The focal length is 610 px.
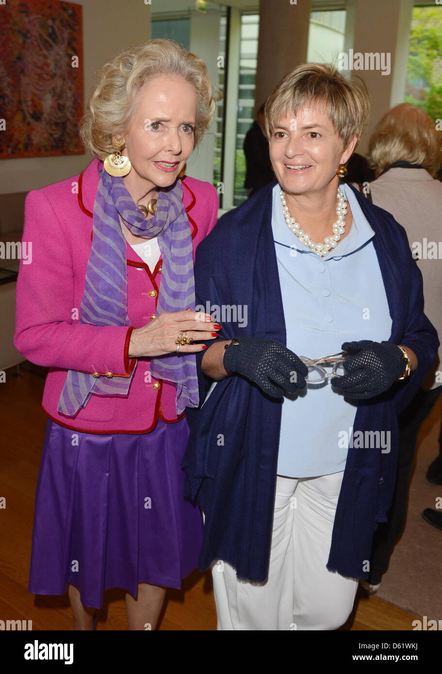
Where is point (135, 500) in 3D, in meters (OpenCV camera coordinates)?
(-0.26, 0.51, 1.87)

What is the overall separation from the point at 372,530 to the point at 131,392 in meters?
0.85

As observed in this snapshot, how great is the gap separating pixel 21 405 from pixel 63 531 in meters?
2.48

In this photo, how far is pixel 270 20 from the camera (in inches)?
268

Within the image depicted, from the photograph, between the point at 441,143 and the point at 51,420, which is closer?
the point at 51,420

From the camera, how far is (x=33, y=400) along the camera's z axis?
14.0ft

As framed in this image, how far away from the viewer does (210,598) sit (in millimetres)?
2504

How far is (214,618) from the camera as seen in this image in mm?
2391

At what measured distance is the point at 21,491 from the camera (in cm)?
318

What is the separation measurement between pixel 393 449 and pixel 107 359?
91cm

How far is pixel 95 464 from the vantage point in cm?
182

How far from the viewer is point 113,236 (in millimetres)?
1652

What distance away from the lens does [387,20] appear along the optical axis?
7918 millimetres

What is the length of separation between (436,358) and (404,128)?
980 mm

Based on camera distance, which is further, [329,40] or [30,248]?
[329,40]

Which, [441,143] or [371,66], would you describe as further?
[371,66]

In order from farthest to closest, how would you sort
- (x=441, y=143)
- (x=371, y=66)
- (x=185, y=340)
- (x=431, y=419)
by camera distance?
(x=371, y=66) → (x=431, y=419) → (x=441, y=143) → (x=185, y=340)

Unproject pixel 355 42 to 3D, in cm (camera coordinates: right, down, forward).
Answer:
(182, -399, 820)

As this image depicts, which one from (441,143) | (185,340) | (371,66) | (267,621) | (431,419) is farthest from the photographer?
(371,66)

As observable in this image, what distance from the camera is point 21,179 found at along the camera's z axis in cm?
594

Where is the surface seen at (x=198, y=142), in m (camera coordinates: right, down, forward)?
(-0.07, -0.58, 1.80)

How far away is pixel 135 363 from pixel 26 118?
16.0ft

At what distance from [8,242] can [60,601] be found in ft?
12.3
